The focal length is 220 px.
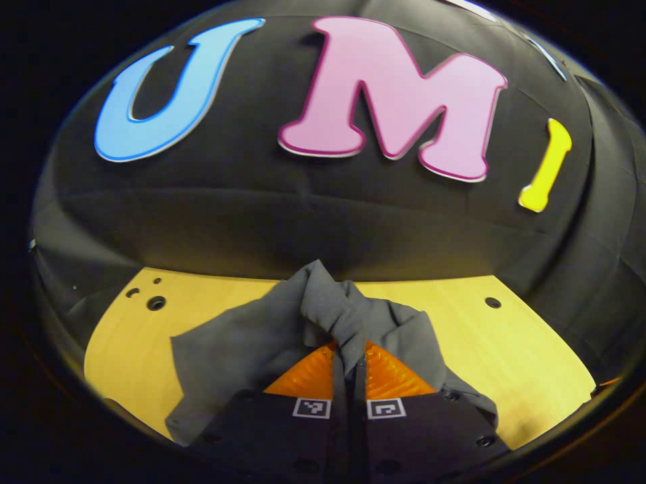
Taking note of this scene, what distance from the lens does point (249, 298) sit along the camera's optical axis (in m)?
0.428

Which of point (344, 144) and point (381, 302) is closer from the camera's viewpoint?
point (344, 144)

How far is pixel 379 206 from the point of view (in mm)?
341

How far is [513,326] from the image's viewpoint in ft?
1.100

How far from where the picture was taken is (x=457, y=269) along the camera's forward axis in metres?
0.470

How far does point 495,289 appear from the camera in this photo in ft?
1.557

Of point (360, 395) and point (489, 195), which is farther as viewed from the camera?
point (489, 195)

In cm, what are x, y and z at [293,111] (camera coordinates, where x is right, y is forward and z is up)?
(-4.8, 24.4, 20.2)

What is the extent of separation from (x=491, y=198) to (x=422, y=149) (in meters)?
0.198

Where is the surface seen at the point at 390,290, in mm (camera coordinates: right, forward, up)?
(156, 472, -130)

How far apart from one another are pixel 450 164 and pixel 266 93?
0.307m

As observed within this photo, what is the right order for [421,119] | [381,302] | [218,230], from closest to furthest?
[421,119] → [218,230] → [381,302]

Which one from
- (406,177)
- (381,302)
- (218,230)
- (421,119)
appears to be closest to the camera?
(421,119)

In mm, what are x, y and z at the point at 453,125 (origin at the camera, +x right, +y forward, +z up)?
(194, 244, 211)

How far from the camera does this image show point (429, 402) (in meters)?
0.054

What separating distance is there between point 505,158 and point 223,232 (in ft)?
1.799

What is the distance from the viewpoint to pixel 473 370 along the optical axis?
0.810ft

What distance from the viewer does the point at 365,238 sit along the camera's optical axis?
38.8cm

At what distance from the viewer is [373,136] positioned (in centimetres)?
26.7

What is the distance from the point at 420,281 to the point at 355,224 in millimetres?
284

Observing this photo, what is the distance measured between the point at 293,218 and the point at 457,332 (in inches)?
16.26

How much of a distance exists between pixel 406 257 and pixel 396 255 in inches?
0.98

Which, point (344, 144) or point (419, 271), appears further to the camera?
point (419, 271)
